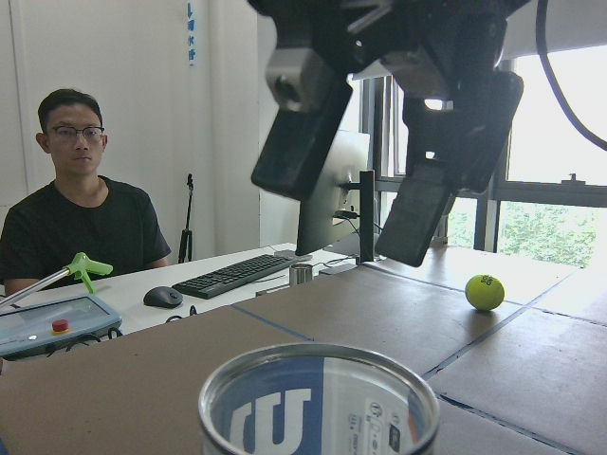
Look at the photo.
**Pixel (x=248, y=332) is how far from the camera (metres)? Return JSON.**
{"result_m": 0.713}

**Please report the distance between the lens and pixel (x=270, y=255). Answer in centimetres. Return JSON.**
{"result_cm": 159.8}

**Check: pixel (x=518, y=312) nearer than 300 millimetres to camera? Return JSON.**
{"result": false}

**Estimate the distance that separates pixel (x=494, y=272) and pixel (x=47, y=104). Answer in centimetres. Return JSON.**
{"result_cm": 133.2}

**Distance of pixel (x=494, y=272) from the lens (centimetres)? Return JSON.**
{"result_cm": 106.6}

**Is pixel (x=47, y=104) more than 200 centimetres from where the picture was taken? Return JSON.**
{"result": false}

